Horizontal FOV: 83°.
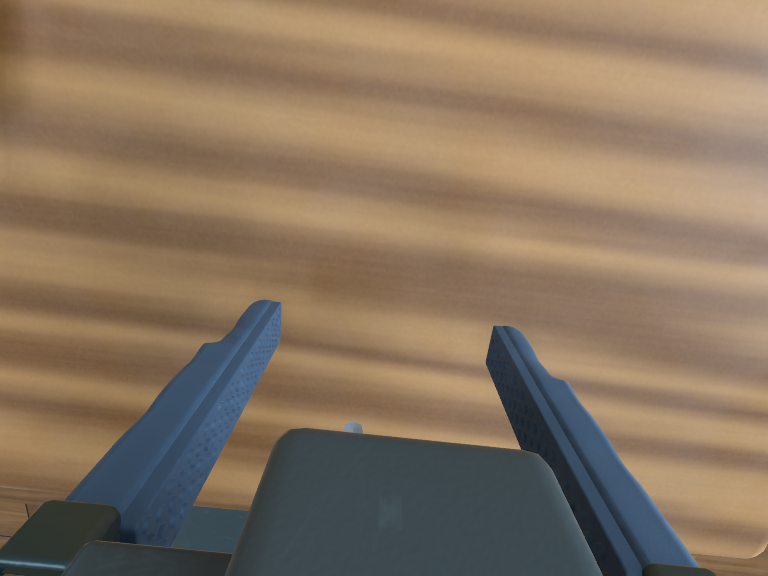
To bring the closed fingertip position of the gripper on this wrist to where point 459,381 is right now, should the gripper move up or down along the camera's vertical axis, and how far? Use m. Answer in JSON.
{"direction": "down", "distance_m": 0.030}

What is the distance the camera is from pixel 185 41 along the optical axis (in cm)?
16.7

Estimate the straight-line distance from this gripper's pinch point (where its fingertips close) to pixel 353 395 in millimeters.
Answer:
66

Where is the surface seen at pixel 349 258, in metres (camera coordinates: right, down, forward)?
(-0.016, -0.013, 0.196)

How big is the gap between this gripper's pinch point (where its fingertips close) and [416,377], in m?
0.06

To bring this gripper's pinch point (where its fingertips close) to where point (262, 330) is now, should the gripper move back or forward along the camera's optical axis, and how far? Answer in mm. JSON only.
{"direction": "back", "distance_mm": 28}

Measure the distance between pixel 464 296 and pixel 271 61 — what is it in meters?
0.13

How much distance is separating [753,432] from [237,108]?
296 millimetres

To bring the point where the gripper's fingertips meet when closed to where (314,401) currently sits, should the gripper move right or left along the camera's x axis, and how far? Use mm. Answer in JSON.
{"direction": "left", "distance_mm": 36}

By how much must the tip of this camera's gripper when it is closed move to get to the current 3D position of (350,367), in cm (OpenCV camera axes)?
(-1.7, 2.2, 4.7)

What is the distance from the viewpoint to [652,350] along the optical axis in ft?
0.69

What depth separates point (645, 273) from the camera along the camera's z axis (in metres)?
0.20

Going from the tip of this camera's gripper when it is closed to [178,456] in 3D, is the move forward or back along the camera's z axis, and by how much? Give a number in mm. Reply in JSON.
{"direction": "back", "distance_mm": 83}

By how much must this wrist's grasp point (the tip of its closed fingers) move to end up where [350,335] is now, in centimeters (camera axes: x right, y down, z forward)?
(-1.7, 0.6, 4.1)

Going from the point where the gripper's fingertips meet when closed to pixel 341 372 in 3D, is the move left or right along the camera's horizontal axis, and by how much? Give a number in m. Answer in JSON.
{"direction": "left", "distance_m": 0.022}

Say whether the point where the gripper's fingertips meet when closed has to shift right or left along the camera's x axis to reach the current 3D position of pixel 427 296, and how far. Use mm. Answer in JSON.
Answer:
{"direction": "right", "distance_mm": 20}

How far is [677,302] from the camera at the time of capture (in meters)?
0.20

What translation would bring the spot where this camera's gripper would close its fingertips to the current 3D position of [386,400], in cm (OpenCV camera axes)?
(0.1, 4.0, 5.3)

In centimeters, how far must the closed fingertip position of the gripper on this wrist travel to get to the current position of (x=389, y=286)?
3.7
